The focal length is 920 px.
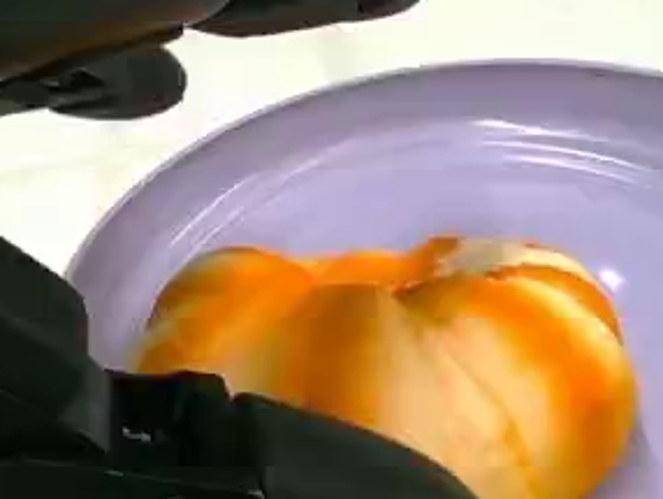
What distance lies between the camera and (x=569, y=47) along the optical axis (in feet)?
1.107

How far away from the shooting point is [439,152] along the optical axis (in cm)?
27.8

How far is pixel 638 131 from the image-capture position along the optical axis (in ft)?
0.871

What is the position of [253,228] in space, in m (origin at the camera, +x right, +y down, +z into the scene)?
(-0.023, -0.006, 0.264)

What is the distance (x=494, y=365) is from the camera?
15.8 cm

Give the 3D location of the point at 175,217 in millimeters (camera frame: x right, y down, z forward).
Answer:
(-45, -9, 257)

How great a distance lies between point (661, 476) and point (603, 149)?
0.110 meters

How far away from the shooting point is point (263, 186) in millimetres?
272

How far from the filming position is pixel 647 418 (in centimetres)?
19.9

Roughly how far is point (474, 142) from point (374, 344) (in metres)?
0.140

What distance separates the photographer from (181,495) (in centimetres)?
9.5

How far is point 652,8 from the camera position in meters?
0.353

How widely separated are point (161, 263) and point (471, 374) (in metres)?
0.118

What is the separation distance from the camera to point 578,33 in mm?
345

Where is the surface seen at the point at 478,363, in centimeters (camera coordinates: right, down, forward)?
(2.5, 1.9, 15.7)

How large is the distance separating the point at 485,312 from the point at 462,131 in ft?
0.414

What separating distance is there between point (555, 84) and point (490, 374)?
0.470 feet

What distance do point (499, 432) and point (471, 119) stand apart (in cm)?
14.8
